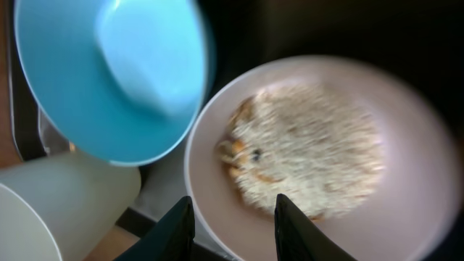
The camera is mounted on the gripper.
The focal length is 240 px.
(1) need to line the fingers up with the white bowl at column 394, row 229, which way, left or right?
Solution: right
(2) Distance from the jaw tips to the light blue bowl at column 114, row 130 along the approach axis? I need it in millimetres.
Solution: 73
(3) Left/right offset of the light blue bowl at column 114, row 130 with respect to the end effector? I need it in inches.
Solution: left by 3.1
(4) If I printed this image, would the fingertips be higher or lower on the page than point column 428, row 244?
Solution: higher
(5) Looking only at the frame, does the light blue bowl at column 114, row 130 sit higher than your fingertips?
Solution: yes
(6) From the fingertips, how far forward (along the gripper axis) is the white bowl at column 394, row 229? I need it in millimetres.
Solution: 31
